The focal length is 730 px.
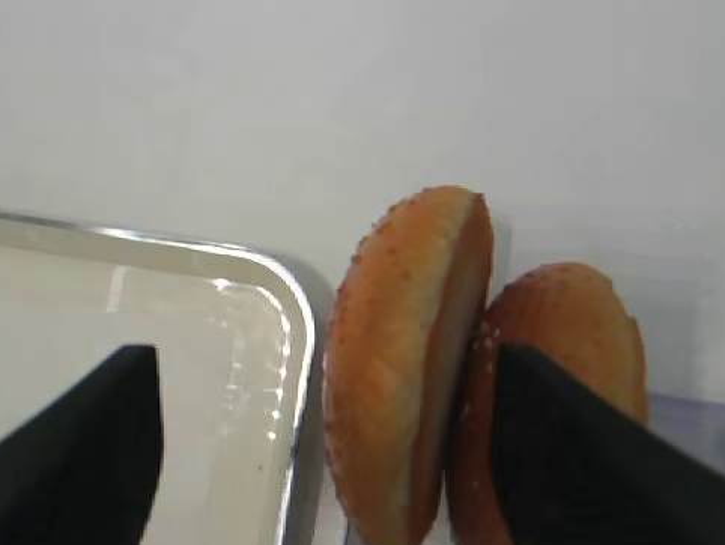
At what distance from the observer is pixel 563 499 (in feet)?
0.311

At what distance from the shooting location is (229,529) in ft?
0.829

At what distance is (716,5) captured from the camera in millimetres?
269

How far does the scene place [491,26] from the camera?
0.895ft

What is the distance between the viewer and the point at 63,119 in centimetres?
27.5

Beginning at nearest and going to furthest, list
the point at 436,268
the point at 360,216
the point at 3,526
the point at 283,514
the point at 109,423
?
the point at 3,526
the point at 109,423
the point at 436,268
the point at 283,514
the point at 360,216

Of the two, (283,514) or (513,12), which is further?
(513,12)

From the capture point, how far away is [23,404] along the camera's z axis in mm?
261

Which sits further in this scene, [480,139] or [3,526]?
[480,139]

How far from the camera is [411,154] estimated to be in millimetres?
268

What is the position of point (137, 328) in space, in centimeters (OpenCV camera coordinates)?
(-8.1, 2.0, 26.2)

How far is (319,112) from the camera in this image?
272 mm

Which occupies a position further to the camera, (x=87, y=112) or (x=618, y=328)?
(x=87, y=112)

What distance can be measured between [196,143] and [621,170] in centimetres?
15.5

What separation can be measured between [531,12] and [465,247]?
140 millimetres

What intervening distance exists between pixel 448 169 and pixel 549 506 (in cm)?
18.1

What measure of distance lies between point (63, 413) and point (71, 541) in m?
0.016

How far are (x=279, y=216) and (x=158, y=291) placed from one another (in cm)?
5.1

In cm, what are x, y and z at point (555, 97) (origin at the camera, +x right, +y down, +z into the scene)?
(7.0, -6.4, 26.8)

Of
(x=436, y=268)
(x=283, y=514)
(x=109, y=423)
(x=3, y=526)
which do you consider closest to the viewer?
(x=3, y=526)

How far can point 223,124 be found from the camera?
0.273 m

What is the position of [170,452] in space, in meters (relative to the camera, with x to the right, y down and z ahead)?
(-0.067, 0.063, 0.257)

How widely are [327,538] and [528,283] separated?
12.1cm
